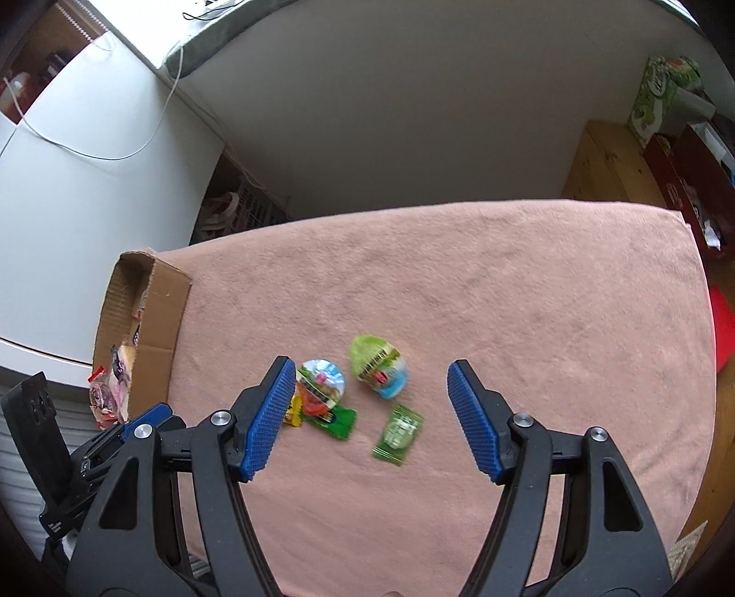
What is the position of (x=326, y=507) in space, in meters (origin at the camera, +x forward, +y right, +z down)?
(0.185, -0.035, 0.181)

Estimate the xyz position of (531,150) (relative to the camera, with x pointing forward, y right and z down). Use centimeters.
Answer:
(60.9, 44.1, -38.1)

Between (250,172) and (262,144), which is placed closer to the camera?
(262,144)

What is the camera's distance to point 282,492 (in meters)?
0.199

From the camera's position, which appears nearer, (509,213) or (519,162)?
(509,213)

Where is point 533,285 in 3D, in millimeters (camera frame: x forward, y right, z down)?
(190, 125, -4)

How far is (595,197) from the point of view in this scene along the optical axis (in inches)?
20.56

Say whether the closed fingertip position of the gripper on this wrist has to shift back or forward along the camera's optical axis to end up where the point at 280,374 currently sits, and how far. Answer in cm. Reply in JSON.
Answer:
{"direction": "back", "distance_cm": 2.9}

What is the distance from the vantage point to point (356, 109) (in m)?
0.552

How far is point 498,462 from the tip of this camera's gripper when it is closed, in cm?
7.7

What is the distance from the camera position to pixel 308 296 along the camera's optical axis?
9.75 inches

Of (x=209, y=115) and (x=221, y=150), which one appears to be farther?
(x=221, y=150)

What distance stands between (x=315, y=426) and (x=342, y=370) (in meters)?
0.054

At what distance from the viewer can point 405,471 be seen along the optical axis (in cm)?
18.0

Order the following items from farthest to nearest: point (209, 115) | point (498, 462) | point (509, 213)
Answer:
point (209, 115) > point (509, 213) > point (498, 462)

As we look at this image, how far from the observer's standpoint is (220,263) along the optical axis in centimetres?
29.9

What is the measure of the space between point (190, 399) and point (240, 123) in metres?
0.642

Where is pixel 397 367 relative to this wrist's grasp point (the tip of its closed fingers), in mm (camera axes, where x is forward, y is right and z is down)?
(59, 18, 15)

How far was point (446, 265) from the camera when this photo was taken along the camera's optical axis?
0.217 m

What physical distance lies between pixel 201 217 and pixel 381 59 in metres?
0.676

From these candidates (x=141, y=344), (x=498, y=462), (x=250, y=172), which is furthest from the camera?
(x=250, y=172)

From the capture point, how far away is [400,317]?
8.54 inches

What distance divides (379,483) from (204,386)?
0.208 meters

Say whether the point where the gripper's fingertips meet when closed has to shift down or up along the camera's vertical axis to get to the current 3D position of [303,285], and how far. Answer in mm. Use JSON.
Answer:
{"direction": "up", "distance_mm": 41}

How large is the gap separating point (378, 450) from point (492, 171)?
78.9 cm

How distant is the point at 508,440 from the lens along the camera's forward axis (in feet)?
0.216

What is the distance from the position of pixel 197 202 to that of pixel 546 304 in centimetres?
70.7
